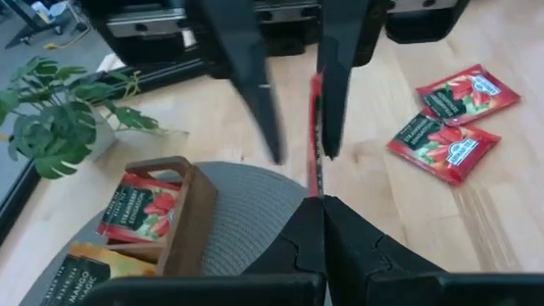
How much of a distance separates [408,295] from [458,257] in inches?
9.04

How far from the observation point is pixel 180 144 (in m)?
0.429

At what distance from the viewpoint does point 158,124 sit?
0.437 metres

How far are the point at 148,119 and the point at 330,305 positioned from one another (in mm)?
323

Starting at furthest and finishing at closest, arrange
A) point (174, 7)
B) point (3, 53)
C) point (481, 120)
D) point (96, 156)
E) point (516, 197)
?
1. point (3, 53)
2. point (96, 156)
3. point (481, 120)
4. point (516, 197)
5. point (174, 7)

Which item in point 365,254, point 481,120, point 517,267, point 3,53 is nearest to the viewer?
point 365,254

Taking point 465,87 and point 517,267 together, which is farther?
point 465,87

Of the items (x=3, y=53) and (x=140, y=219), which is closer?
(x=140, y=219)

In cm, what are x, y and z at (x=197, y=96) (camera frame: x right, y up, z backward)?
(-11.2, 8.6, -48.6)

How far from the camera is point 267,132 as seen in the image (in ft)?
0.402

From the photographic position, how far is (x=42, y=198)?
1.516 feet

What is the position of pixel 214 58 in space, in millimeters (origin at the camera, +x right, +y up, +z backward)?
(-28, 46, -155)

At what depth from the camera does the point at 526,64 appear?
31.3cm

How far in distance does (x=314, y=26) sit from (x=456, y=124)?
0.205 meters

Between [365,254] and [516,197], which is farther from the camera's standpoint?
[516,197]

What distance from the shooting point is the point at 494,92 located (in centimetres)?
30.0

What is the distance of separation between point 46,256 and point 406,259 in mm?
448

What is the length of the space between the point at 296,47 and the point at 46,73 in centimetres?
39.8

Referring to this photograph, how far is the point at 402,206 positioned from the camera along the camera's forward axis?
0.886 feet

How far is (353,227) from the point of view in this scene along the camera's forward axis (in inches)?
3.11

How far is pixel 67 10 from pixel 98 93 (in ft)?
13.441

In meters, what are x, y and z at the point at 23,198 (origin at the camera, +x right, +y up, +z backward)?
(-0.354, -0.065, -0.467)

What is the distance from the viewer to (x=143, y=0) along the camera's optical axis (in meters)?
0.148
